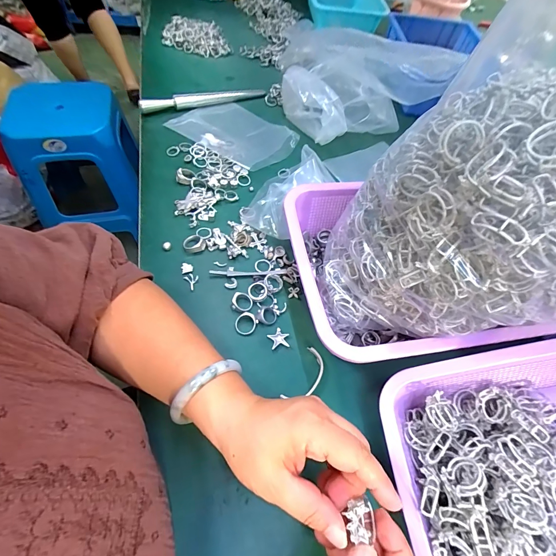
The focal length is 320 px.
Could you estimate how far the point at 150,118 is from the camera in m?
0.534

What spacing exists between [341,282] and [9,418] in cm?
26.8

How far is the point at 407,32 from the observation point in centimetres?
74.0

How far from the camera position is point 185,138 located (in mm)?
508

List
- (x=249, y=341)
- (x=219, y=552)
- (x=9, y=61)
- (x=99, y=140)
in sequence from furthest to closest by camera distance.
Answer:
1. (x=9, y=61)
2. (x=99, y=140)
3. (x=249, y=341)
4. (x=219, y=552)

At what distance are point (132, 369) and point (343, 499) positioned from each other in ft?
0.623

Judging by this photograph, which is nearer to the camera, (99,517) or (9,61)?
(99,517)

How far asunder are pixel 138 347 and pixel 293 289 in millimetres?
192

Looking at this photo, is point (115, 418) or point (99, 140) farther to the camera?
point (99, 140)

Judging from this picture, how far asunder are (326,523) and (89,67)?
2338 millimetres

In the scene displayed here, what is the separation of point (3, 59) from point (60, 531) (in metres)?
1.526

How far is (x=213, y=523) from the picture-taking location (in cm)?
26.6

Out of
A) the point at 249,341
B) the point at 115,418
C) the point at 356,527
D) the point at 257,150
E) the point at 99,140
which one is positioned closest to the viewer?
the point at 356,527

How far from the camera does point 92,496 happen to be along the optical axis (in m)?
0.181

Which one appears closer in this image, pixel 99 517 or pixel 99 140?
pixel 99 517

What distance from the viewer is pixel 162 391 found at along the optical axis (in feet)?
0.883

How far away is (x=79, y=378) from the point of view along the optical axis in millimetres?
217

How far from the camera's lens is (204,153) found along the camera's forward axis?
0.497 metres

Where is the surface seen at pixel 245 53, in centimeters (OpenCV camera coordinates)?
(-7.1, -48.7, 68.9)

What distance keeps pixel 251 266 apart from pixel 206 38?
0.567 metres

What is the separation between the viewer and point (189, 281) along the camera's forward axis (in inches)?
15.03

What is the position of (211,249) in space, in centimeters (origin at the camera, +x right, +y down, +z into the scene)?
(-8.6, -3.7, 40.9)

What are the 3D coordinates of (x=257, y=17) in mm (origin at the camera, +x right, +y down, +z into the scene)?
(-52, -662, 807)
